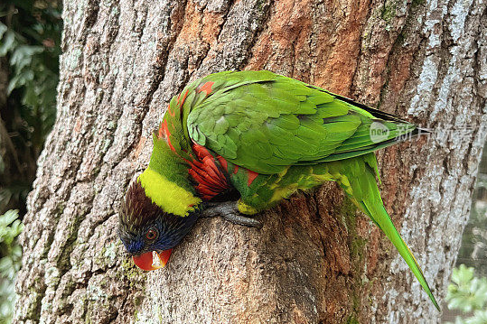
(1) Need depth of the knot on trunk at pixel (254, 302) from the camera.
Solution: roughly 34.8 centimetres
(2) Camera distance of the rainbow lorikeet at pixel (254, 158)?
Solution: roughly 36.1 centimetres
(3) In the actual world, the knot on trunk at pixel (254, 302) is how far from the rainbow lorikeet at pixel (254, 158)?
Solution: roughly 8.3 centimetres
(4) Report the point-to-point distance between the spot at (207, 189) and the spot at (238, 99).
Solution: roughly 7.4 centimetres
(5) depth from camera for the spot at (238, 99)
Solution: roughly 35.9 centimetres
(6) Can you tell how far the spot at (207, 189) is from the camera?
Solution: roughly 40.1 centimetres
